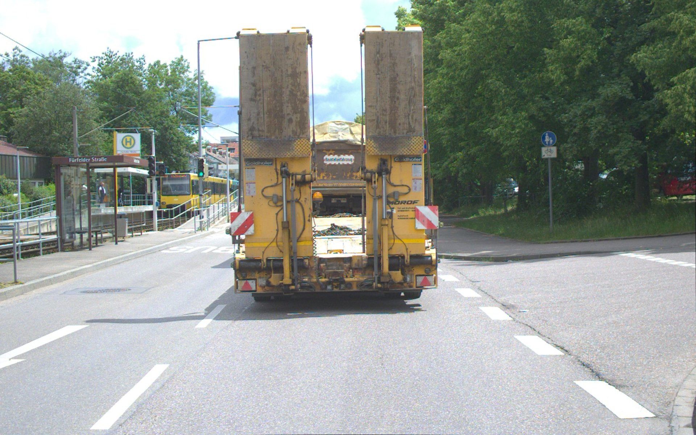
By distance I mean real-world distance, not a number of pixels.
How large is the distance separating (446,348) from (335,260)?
11.0 feet

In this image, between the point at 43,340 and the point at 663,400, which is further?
the point at 43,340

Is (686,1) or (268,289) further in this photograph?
(686,1)

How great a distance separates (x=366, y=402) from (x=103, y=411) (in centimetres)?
185

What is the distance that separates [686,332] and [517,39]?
73.7 ft

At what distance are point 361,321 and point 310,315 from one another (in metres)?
0.90

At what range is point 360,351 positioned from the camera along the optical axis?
11847 millimetres

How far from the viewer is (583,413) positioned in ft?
27.8

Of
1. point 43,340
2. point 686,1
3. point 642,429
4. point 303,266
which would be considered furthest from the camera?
point 686,1

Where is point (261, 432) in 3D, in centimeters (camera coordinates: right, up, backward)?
(-54, -140, -797)

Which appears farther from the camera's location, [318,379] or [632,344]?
[632,344]

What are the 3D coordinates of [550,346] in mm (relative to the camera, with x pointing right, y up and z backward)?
(1986, -1279, -12029)

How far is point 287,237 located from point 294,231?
0.19 m

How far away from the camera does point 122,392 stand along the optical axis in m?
9.51

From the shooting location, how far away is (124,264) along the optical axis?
87.3 ft

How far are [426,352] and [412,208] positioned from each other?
3503 millimetres

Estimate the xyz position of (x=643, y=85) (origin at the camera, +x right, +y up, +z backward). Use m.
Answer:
(7.34, 3.13, -30.65)

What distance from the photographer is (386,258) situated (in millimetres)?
14882

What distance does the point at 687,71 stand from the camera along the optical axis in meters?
28.6

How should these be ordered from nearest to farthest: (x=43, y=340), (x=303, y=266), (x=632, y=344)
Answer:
(x=632, y=344) < (x=43, y=340) < (x=303, y=266)

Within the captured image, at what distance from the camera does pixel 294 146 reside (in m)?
14.7

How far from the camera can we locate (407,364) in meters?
10.9

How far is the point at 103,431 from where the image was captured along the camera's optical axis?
26.4ft
